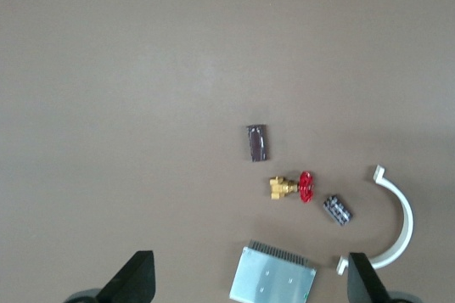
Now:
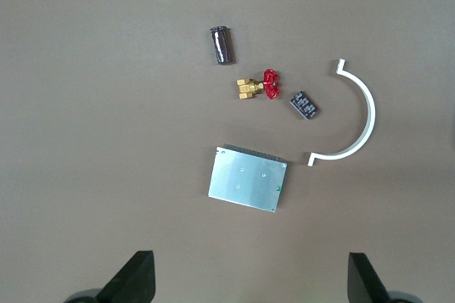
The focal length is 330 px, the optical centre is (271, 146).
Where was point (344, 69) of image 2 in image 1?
[383, 177]
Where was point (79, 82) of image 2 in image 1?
[105, 164]
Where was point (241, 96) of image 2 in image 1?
[273, 195]
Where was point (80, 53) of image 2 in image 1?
[110, 135]
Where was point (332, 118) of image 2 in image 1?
[366, 224]
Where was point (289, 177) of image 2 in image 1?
[317, 283]
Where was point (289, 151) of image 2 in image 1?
[318, 253]
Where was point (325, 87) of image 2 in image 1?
[361, 192]
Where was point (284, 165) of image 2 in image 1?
[313, 271]
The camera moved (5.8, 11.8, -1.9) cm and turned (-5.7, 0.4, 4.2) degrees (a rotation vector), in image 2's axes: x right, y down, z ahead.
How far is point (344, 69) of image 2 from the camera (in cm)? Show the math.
In image 1: (383, 177)
Lens distortion: small
Without the rotation = (383, 177) rotated by (5.7, -0.4, -4.2) degrees = (381, 136)
Parallax in y = 136 - 69 = 67 px
Pixels from centre = 136 - 146 = -10 px
Depth = (focal length * move down - pixels from centre * move ahead) / parallax = (330 * 11.8 - (-10) * (-1.9)) / 67 = (3894 - 19) / 67 = 3875 / 67 = 57.8 cm
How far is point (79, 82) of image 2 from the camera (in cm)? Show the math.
In image 1: (105, 164)
Lens distortion: small
Without the rotation = (105, 164) rotated by (5.7, -0.4, -4.2) degrees = (103, 143)
Parallax in y = 143 - 82 = 61 px
Pixels from centre = 143 - 146 = -3 px
Depth = (focal length * move down - pixels from centre * move ahead) / parallax = (330 * 11.8 - (-3) * (-1.9)) / 61 = (3894 - 5.7) / 61 = 3888.3 / 61 = 63.7 cm
